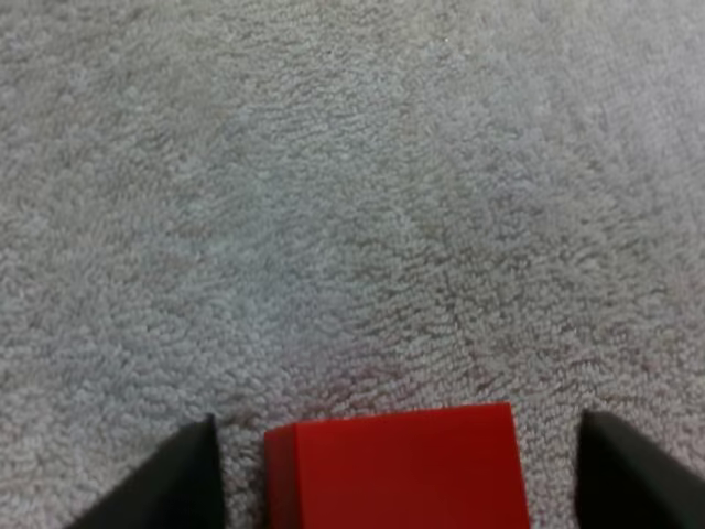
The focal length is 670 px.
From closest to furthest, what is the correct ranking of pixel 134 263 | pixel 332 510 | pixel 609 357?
pixel 332 510, pixel 134 263, pixel 609 357

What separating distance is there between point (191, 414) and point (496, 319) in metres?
0.073

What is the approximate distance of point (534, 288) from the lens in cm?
16.5

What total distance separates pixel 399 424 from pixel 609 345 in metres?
0.077

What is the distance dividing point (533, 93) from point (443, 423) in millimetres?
102

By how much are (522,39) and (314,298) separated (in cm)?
9.3

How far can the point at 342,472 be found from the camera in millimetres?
108

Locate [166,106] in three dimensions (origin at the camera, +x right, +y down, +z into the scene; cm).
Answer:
(-4.4, -3.8, 15.2)

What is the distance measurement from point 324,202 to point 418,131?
3.1 cm

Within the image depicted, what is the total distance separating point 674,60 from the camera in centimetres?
19.3

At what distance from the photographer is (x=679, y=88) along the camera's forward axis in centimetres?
19.1

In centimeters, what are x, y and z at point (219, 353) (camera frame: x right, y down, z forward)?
(-3.0, 1.7, 14.2)

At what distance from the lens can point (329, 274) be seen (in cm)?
15.3

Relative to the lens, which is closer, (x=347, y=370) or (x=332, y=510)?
(x=332, y=510)

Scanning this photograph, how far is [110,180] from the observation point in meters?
0.145

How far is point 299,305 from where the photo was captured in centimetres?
14.9

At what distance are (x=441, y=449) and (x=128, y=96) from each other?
0.102 meters

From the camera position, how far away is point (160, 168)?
14.9 cm

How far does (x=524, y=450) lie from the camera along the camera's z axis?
0.154m

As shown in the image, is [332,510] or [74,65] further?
[74,65]

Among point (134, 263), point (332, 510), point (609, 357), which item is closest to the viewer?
point (332, 510)

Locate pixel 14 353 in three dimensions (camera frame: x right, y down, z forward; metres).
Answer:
(-0.068, 0.015, 0.132)
